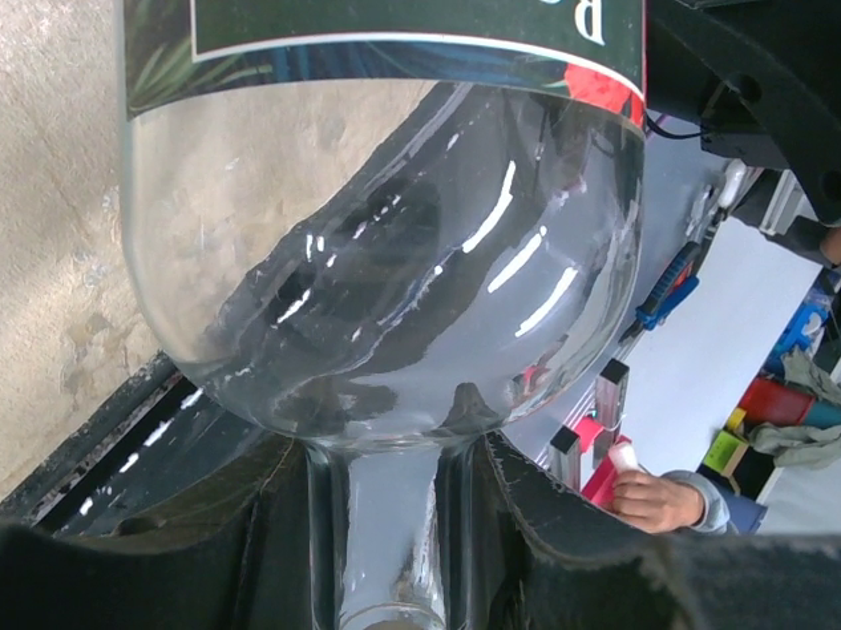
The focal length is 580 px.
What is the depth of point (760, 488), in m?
2.331
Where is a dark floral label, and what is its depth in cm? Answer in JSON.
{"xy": [214, 41], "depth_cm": 7.0}
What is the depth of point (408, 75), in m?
0.068
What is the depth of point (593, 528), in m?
0.069
